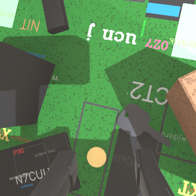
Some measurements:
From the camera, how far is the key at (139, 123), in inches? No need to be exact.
Maybe 6 in.
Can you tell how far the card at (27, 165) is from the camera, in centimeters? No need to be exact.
I'd estimate 19 cm.
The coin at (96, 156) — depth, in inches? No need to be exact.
I'd say 7 in.
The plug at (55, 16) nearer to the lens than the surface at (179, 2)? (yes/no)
No.
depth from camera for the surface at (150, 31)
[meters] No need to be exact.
Around 0.16 m.
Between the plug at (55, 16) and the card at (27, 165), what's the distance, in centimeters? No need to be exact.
Approximately 14 cm.
